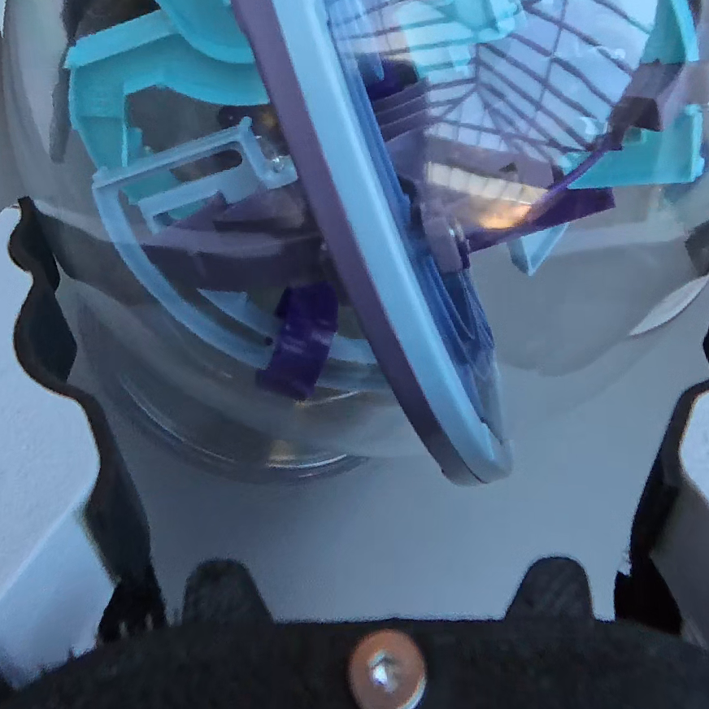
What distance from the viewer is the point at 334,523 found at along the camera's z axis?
0.635 feet

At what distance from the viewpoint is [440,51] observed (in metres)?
0.082

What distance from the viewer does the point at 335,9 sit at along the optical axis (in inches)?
2.90

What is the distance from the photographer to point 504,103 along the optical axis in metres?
0.085

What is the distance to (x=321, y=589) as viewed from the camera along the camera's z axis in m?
0.184

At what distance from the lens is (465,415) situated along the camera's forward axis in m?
0.091
